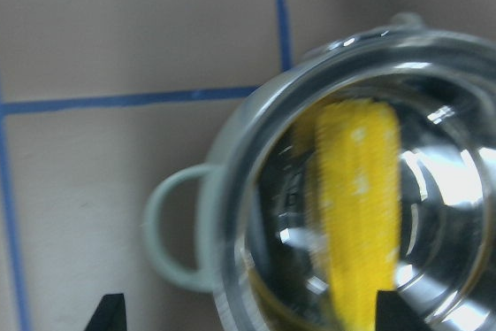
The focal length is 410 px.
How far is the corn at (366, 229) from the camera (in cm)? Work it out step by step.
True span ≈ 5.9 cm
Edge pixels: (321, 230), (399, 229)
Span in pixels = √((399 − 321)² + (230 − 229)²) = 78 px
Distance from the camera = focal length × true span / span in pixels = 410 × 5.9 / 78 = 31.0 cm
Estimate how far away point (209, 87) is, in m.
0.338
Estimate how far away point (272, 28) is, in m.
0.337
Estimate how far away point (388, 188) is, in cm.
31.1
